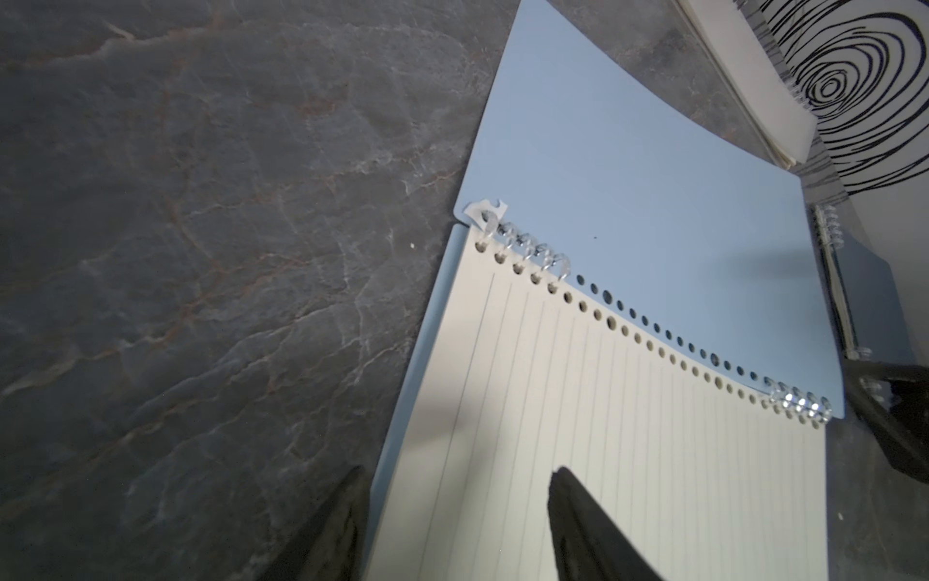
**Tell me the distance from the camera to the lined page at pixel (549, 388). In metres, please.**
It's 0.133 m away.

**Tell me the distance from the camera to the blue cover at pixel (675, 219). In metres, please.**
It's 0.211 m away.

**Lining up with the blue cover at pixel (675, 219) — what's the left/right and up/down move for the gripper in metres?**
Translate 0.139 m right and 0.033 m up.

